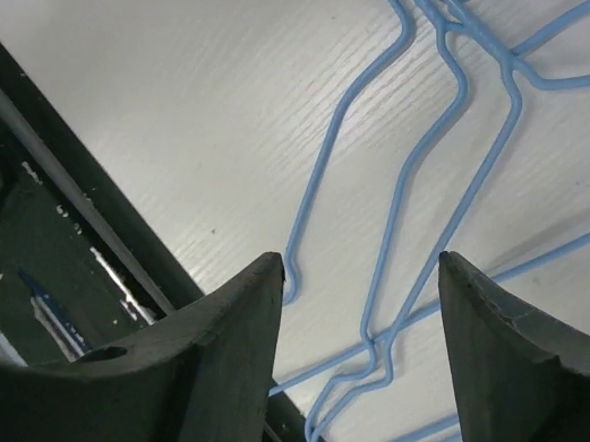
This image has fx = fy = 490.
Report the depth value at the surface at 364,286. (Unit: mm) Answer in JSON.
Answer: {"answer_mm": 243}
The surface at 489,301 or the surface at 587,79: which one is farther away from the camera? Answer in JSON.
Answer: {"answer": "surface at 587,79"}
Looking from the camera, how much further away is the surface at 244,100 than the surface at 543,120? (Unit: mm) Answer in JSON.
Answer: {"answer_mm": 61}
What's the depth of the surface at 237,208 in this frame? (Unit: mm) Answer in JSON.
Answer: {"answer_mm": 266}
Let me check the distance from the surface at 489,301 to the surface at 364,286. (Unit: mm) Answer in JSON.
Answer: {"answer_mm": 147}
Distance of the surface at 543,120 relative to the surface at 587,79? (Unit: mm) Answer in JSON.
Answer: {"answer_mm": 22}
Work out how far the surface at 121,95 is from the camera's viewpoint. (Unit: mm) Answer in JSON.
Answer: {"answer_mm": 282}
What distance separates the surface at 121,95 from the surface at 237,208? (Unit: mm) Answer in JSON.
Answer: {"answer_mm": 91}
